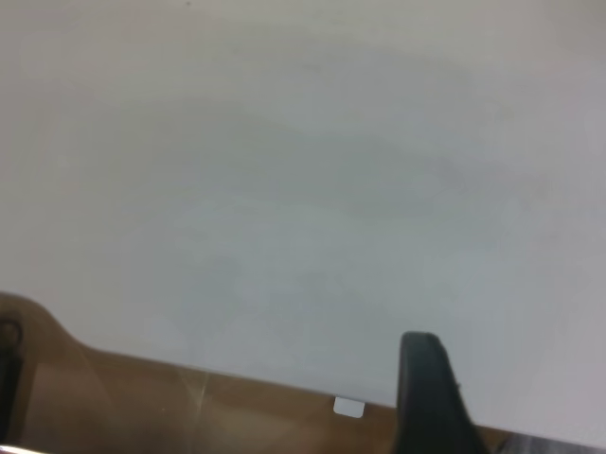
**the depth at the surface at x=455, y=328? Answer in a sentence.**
It's roughly 408mm from the lens.

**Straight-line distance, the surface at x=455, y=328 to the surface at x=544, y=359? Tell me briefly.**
About 64mm, straight-line.

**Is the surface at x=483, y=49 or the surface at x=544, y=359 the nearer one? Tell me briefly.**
Looks like the surface at x=544, y=359.

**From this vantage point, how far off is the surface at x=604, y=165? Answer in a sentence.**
It's 449mm away.

